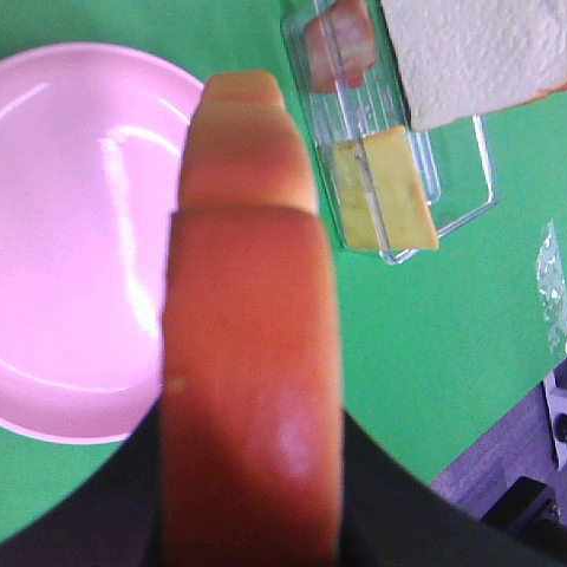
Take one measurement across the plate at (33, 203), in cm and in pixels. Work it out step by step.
Actual span ≈ 18.6 cm
Opposite edges: (6, 428), (60, 43)
Span in pixels = sqrt((60 - 6)^2 + (428 - 43)^2) = 389 px
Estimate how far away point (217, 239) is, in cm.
6.5
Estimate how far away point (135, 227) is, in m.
0.34
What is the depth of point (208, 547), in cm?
6.1
